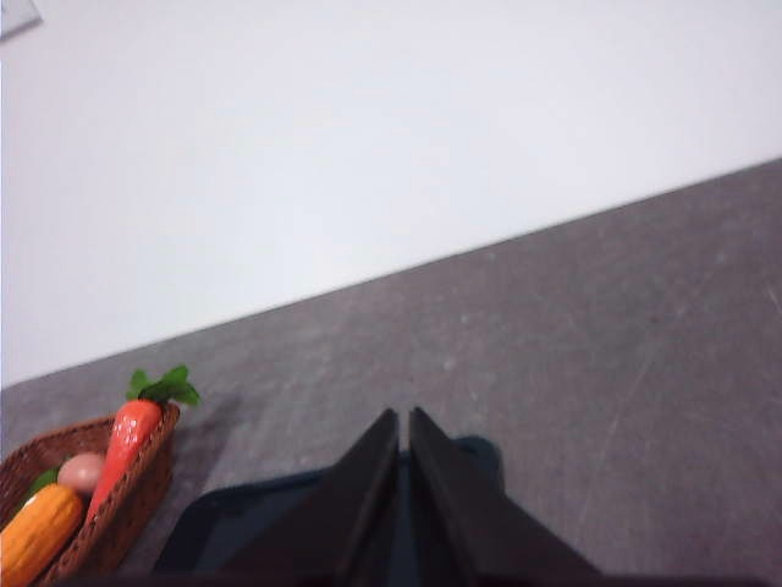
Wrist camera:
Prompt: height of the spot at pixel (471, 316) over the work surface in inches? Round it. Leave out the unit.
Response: 0

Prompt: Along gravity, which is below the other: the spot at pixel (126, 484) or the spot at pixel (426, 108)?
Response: spot at pixel (126, 484)

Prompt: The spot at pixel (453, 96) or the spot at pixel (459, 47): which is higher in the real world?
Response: spot at pixel (459, 47)

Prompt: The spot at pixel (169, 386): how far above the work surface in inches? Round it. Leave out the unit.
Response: 3

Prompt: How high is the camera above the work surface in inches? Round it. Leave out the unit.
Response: 11

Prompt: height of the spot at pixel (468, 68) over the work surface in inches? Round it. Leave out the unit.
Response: 9

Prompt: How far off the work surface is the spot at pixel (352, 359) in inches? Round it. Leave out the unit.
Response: 0

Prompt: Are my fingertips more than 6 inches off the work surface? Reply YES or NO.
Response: YES

